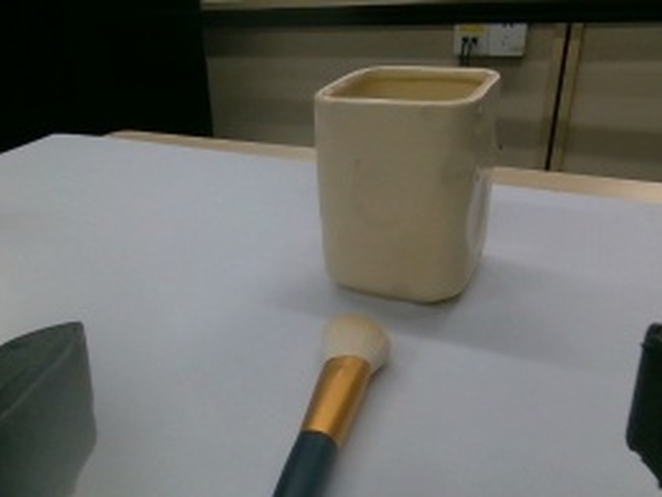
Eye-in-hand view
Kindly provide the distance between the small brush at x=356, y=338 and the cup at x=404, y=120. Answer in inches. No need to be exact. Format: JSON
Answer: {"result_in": 4}
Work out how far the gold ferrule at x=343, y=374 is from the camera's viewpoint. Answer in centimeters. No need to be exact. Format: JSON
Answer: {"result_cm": 24}
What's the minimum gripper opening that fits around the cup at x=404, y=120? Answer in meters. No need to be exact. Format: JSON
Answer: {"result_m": 0.09}
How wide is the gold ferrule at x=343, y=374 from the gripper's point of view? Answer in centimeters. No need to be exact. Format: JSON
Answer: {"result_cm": 2}
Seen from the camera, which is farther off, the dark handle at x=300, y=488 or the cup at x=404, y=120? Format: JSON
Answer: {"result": "cup"}
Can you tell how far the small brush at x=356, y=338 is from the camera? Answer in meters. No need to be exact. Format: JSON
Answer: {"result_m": 0.25}
